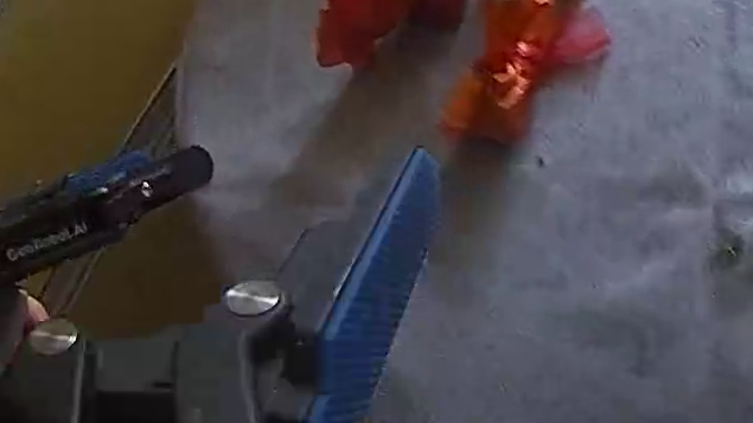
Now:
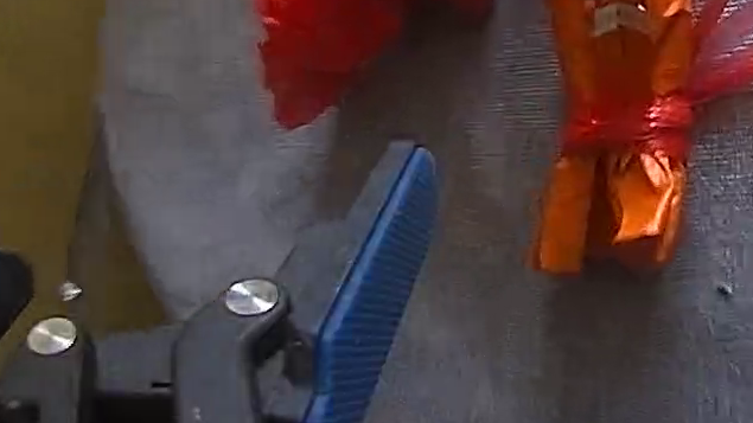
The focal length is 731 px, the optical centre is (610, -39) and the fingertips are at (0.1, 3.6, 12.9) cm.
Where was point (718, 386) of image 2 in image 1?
[523, 213]
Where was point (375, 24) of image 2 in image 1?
[391, 15]
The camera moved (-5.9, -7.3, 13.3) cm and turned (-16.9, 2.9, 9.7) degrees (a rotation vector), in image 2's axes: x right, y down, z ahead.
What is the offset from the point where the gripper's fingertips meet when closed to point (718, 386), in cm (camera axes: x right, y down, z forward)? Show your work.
Match in image 1: (523, 213)
Lens distortion: too large to triangulate
Depth by eye ≈ 13.8 cm
Right of the camera ≈ 2.3 cm
Down from the camera ≈ 9.2 cm
Offset = (right, down, depth) − fingertips = (2.3, 9.2, 13.8) − (0.1, 3.6, 12.9) = (2.2, 5.6, 0.9) cm
Between the fingers? no
